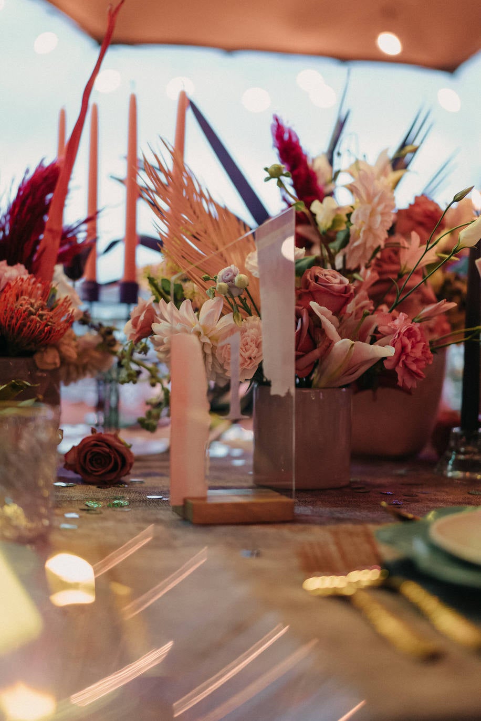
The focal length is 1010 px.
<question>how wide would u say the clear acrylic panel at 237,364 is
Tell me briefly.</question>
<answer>The clear acrylic panel at 237,364: about 10.9 centimetres.</answer>
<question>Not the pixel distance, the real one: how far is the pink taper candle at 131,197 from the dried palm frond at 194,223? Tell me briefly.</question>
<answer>29.4 centimetres or so.</answer>
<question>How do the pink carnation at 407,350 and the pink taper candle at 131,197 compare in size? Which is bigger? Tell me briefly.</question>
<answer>the pink taper candle</answer>
